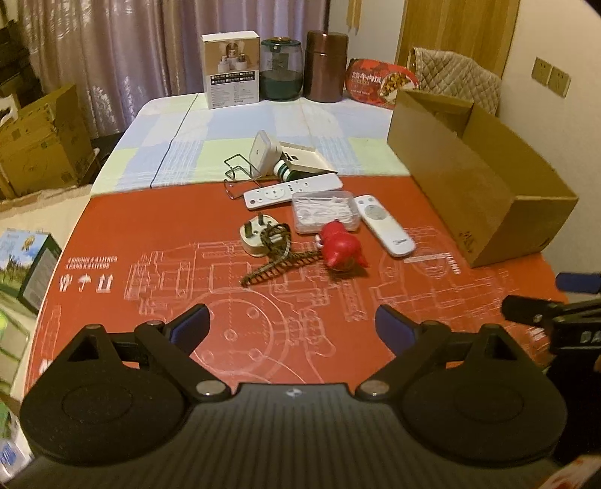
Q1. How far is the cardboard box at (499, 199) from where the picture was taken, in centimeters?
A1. Roughly 26.8 centimeters.

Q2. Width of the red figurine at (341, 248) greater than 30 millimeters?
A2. yes

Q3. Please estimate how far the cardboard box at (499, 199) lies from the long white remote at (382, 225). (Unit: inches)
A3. I'd say 6.4 inches.

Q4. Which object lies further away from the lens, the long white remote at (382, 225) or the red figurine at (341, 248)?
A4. My answer is the long white remote.

